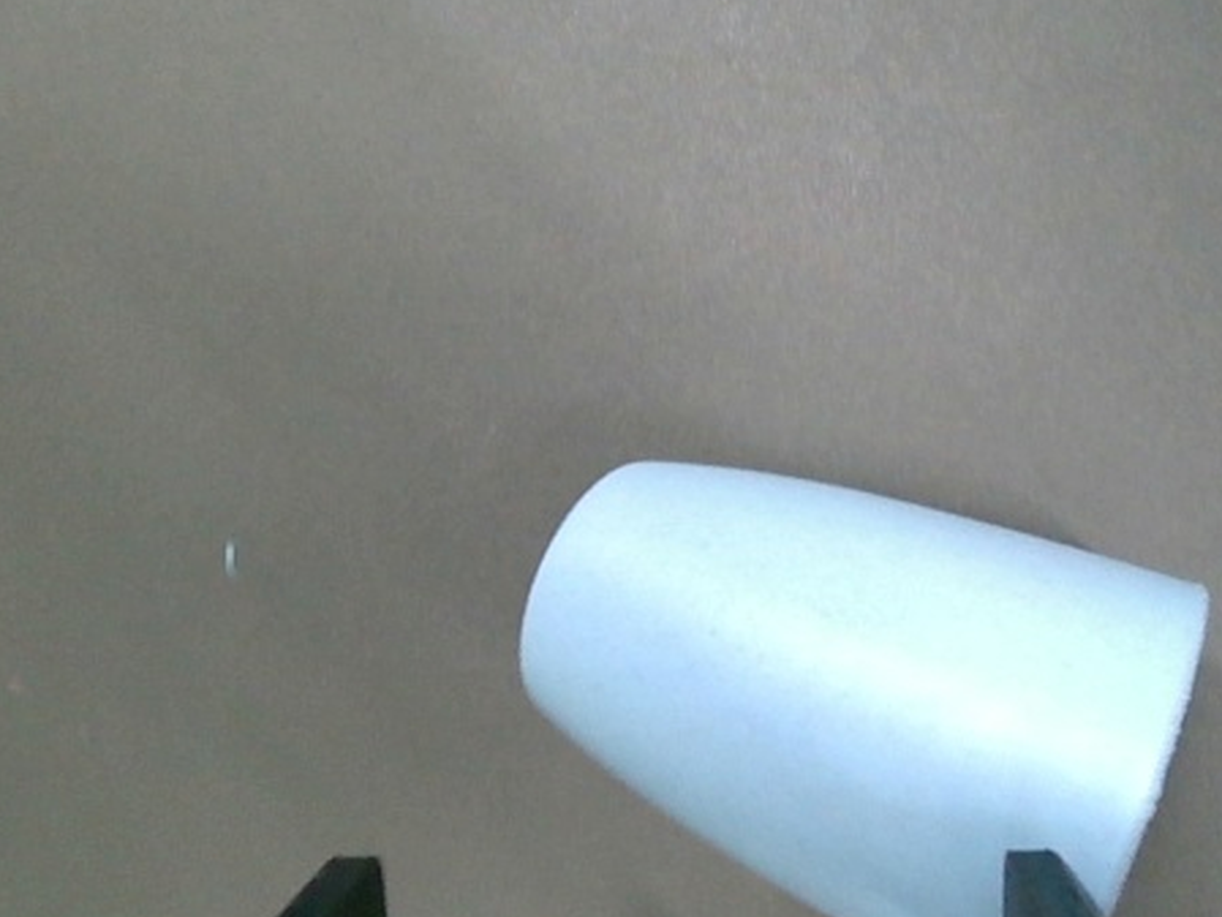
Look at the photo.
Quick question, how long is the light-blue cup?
Around 112mm.
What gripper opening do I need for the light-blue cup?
Around 70mm.
